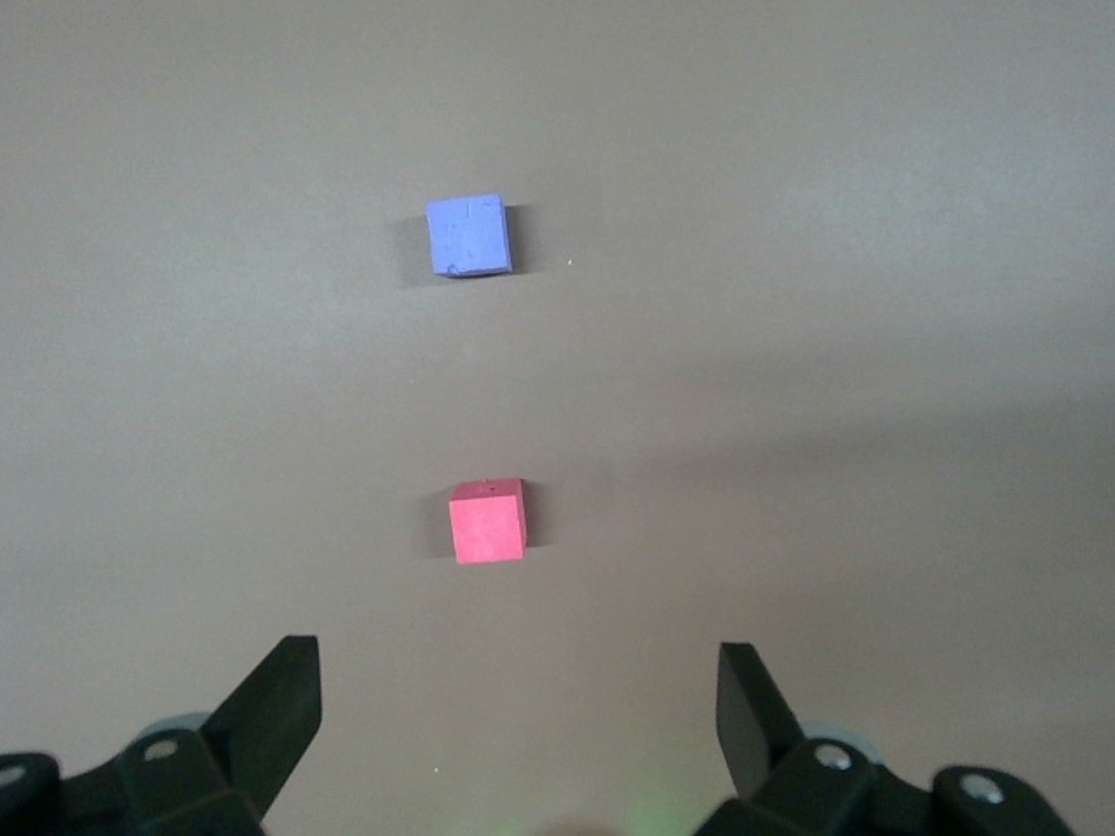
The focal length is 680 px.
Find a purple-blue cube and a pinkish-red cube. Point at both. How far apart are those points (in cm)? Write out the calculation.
Purple-blue cube: pixel (471, 234), depth ≈ 55.2 cm
Pinkish-red cube: pixel (488, 519), depth ≈ 59.2 cm
Offset in the image plane ≈ 23.9 cm
Depth offset = 59.2 - 55.2 = 4.0 cm
Total distance = sqrt(offset in the image plane^2 + depth offset^2) = sqrt(23.9^2 + 4.0^2) = 24.2 cm
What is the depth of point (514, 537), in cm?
59.5
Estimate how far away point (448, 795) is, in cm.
70.1
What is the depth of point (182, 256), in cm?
60.8
